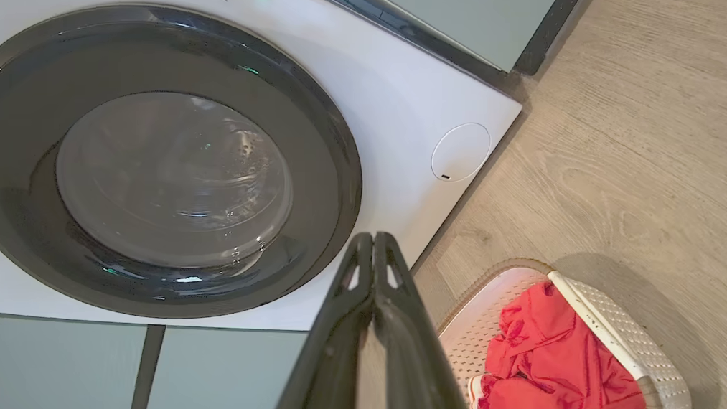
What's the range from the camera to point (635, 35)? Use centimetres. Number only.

47.0

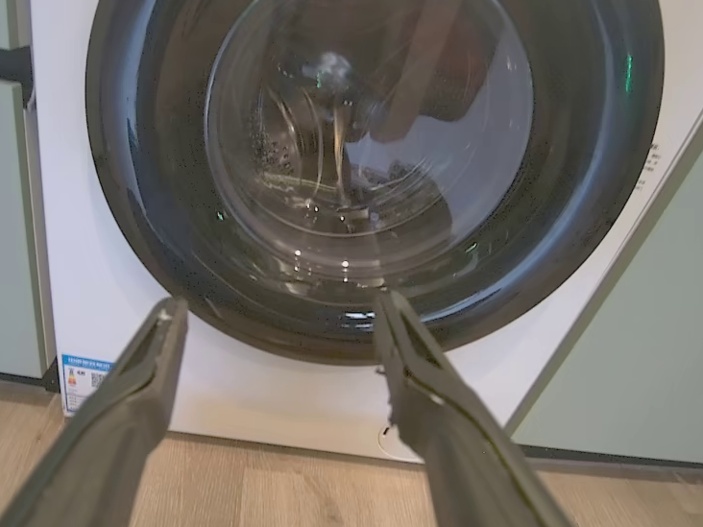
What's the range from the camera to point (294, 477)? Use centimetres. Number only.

66.4

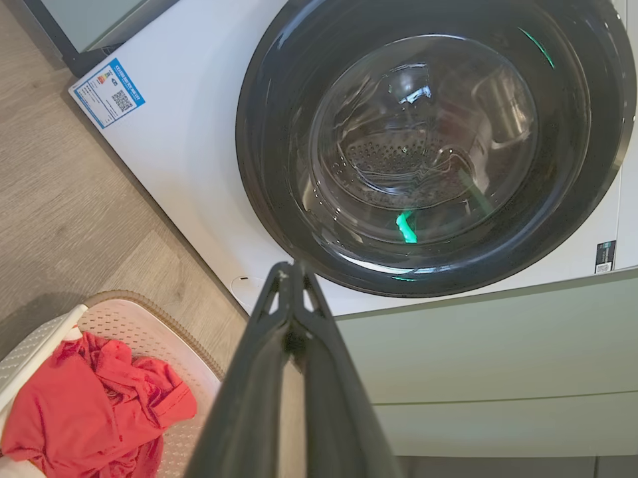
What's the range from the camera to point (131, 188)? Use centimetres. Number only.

57.8

